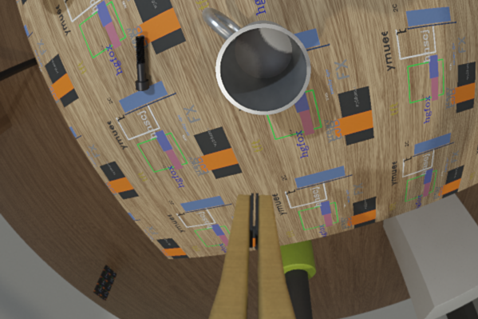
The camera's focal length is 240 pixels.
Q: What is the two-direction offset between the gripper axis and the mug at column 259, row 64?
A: right by 0.4 centimeters / up by 2.0 centimeters
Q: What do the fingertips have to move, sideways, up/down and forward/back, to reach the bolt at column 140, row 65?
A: left by 14.3 centimeters / up by 2.6 centimeters / forward by 20.2 centimeters
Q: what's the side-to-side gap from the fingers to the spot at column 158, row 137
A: left by 14.3 centimeters
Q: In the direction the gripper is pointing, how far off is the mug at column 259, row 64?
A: around 21.0 centimeters
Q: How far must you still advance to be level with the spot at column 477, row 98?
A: around 20.6 centimeters
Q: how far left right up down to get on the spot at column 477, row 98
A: right by 36.5 centimeters / up by 0.3 centimeters
